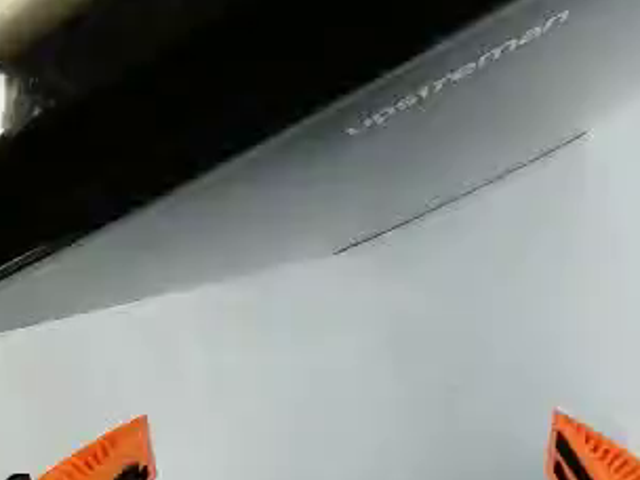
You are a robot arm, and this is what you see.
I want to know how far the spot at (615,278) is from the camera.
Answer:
Approximately 80.6 centimetres.
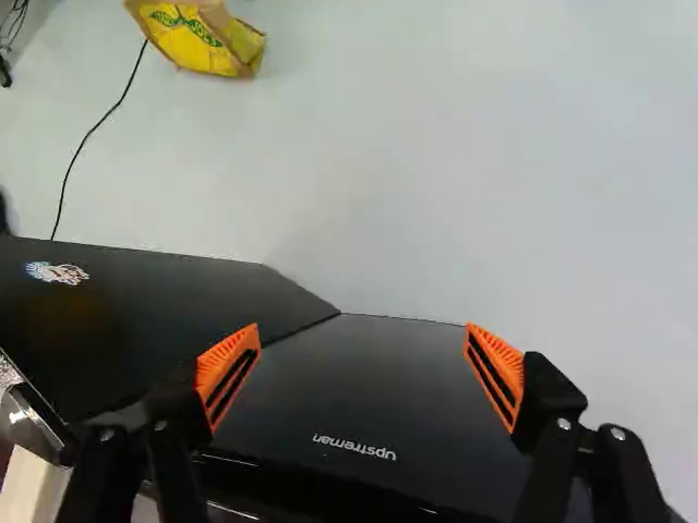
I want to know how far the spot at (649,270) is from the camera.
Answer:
Approximately 77.8 centimetres.
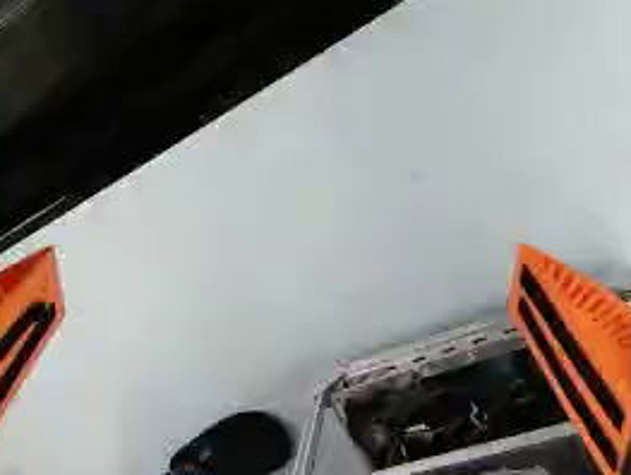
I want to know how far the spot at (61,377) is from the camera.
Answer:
Approximately 123.8 centimetres.
